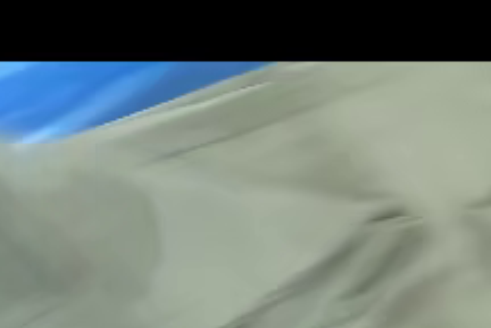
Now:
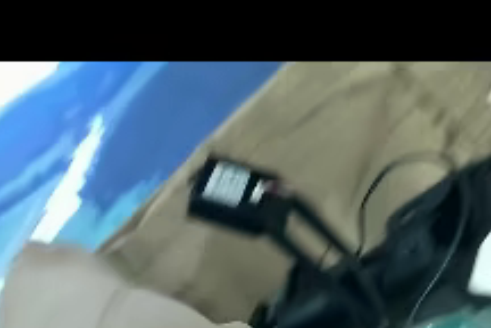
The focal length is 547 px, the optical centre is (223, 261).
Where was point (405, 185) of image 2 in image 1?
[455, 296]
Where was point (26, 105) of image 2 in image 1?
out of view
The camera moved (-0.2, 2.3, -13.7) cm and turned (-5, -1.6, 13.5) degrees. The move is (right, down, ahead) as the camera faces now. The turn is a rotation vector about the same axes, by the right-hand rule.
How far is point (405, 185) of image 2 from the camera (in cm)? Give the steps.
Same point in image 1: (455, 296)
Lens distortion: small
With the camera's turn undone = (455, 296) rotated by (5, 1.6, -13.5) degrees = (470, 191)
Parallax in x = 470 - 405 = 65 px
Pixels from centre = 470 - 223 = 247 px
Depth = (focal length * move right - pixels from centre * move ahead) / parallax = (547 * (-0.2) - 247 * (-13.7)) / 65 = (-109.4 - (-3383.9)) / 65 = 3274.5 / 65 = 50.4 cm
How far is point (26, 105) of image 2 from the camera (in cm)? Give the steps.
Same point in image 1: out of view, so can't triangulate
Estimated depth ≈ 47.2 cm
